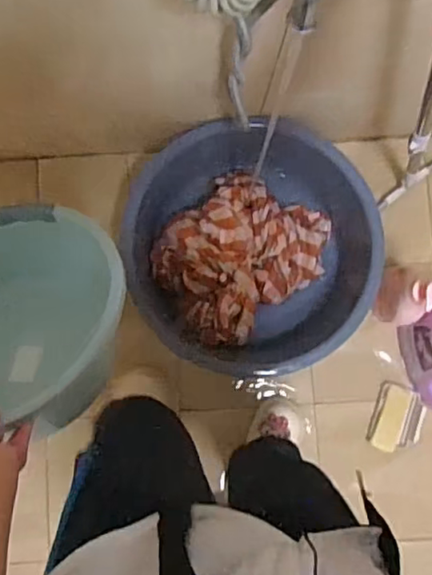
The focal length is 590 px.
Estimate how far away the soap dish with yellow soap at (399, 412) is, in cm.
123.9
